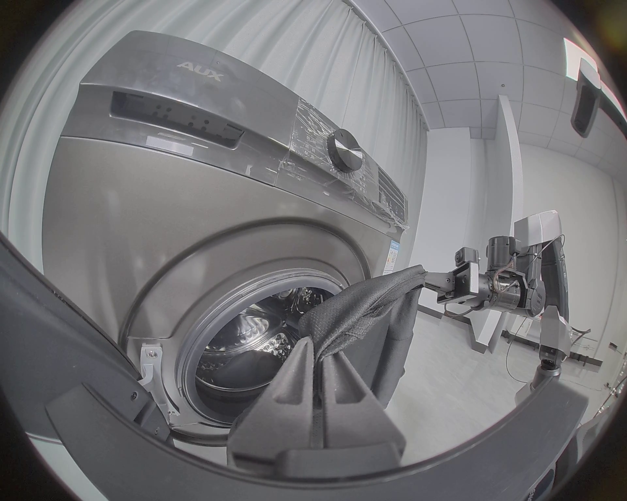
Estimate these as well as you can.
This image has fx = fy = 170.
<question>Tell me: pixel 165,291 or pixel 391,134, which is nearer the camera?</question>
<answer>pixel 165,291</answer>
<question>Depth check: which is nearer the camera, pixel 284,163 or pixel 253,129?</question>
<answer>pixel 253,129</answer>
<question>Report the depth value at pixel 431,312. In cm, please. Round it. Leave out the unit.</question>
<answer>204</answer>
